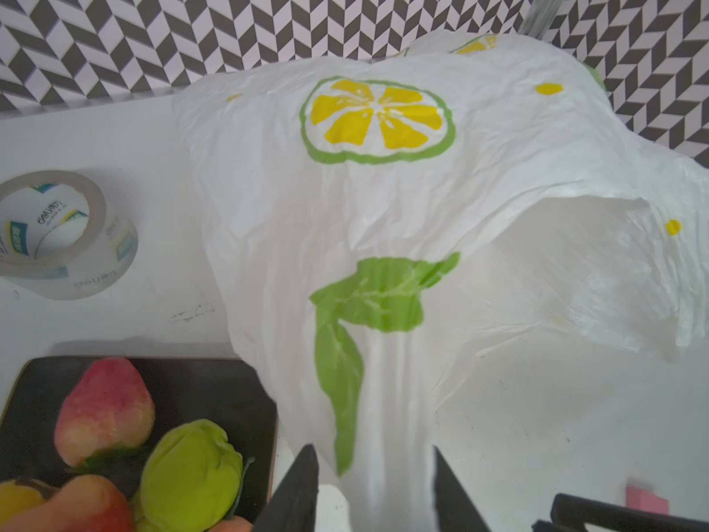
Query: What's the distance to the white lemon-printed plastic bag at (364, 207) from the camera position? (in cm) Leave out the unit.
Result: 11.5
Query: Need depth of the point at (457, 460) from the camera. (in cm) Leave out the unit.
Result: 26.5
Query: how far away is the white lemon-printed plastic bag at (364, 207) from the point at (434, 257)
(in cm) Leave out the unit.
Result: 3.2
Query: What distance is the point at (282, 78) from the camera at? (in cm) Leave out the unit.
Result: 17.6
Query: Measure the straight-line distance from the point at (395, 70) to the point at (369, 422). (in cm) Leave out the unit.
Result: 16.4
Query: Can you measure the point at (206, 322) to the point at (497, 114)? (in cm) Leave out the unit.
Result: 28.6
Query: If you measured from the camera, would the point at (395, 70) or the point at (434, 257) be closer?
Result: point at (434, 257)
